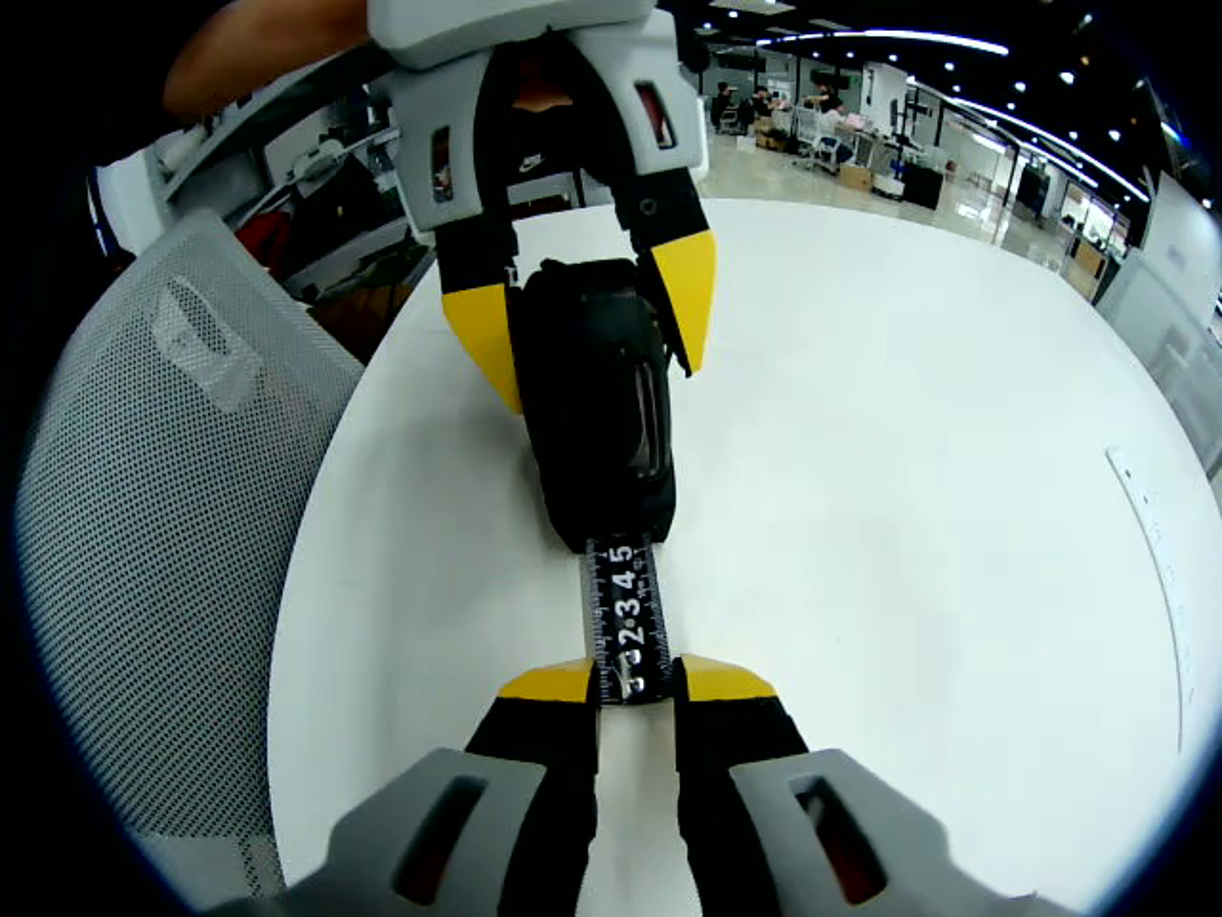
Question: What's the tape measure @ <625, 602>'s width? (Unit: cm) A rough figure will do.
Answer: 2 centimetres.

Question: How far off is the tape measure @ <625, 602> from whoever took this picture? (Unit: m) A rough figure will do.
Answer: 0.13 metres.

